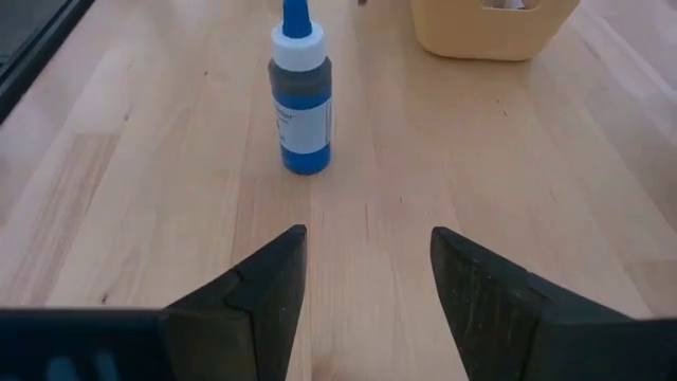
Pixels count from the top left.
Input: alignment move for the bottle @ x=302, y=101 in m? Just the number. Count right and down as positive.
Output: -0.030, -0.035
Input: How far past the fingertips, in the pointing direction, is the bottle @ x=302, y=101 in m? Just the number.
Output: 0.099
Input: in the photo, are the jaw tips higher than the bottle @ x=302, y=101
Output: no
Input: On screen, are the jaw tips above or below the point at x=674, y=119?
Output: below
